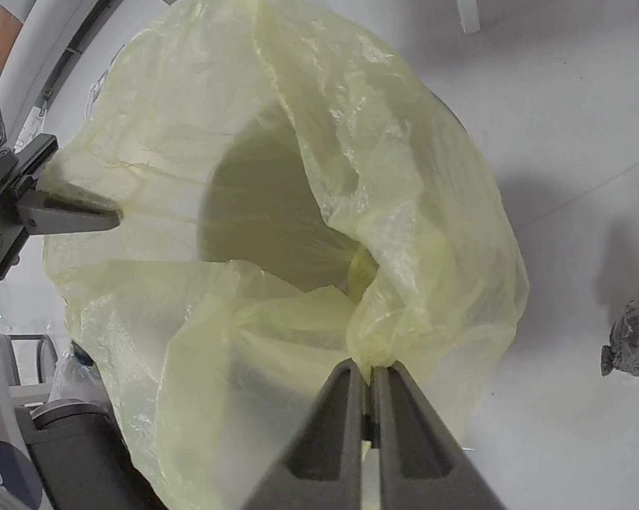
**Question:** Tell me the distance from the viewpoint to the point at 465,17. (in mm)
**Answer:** About 322 millimetres

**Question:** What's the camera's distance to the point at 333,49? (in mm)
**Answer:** About 94 millimetres

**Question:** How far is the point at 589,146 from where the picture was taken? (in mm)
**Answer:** About 278 millimetres

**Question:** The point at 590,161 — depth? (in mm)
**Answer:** About 279 millimetres

